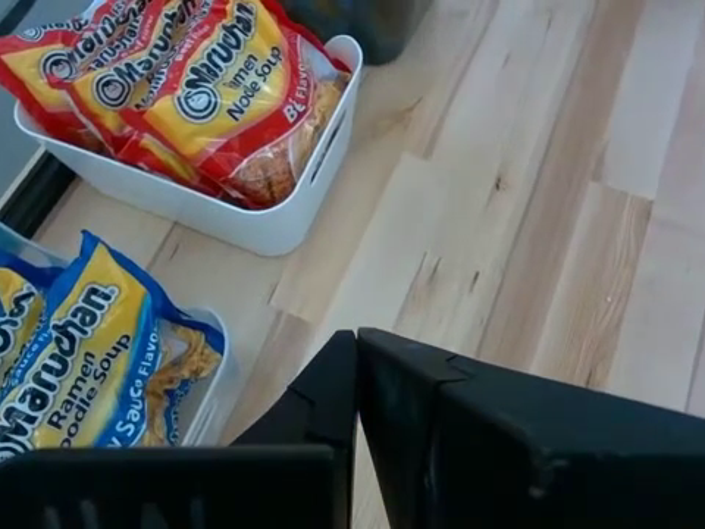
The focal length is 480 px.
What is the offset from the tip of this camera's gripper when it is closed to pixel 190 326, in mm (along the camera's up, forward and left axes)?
(-15, 152, 92)

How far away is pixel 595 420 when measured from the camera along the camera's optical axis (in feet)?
0.179

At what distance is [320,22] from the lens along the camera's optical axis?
374mm

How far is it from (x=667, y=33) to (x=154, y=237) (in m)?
0.447

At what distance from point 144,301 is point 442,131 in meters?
0.258

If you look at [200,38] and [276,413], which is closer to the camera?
[276,413]

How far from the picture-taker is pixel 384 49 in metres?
0.389

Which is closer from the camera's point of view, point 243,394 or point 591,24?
point 243,394

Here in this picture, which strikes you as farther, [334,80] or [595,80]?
[595,80]

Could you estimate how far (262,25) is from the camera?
0.273 m

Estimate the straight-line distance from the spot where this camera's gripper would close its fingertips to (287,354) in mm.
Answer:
208

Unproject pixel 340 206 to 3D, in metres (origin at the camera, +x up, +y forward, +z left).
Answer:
(0.043, 0.354, 0.010)

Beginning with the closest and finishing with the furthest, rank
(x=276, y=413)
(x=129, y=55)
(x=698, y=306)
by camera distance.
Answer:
(x=276, y=413), (x=129, y=55), (x=698, y=306)

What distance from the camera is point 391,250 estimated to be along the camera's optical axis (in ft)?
1.114

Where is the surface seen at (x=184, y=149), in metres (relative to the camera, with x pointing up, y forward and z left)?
(0.061, 0.247, 0.090)

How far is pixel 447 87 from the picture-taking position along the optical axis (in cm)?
39.6

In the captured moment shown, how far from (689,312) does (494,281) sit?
122 mm

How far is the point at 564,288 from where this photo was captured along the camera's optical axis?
0.328 metres

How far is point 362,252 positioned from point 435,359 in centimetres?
25.7

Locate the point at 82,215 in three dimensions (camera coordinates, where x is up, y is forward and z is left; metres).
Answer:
(0.038, 0.348, 0.208)

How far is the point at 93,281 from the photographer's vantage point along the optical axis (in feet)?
0.727

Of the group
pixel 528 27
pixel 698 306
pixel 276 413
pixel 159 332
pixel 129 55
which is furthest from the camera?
pixel 528 27

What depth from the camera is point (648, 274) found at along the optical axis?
0.333 metres

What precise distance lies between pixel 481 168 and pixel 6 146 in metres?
1.477

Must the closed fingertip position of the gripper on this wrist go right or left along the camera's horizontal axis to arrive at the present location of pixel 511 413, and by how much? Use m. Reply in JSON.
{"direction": "right", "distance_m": 0.018}

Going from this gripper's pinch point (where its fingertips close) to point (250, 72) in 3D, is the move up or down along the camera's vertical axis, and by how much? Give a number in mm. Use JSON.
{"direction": "up", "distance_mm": 130}

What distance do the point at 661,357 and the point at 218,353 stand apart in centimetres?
27.2
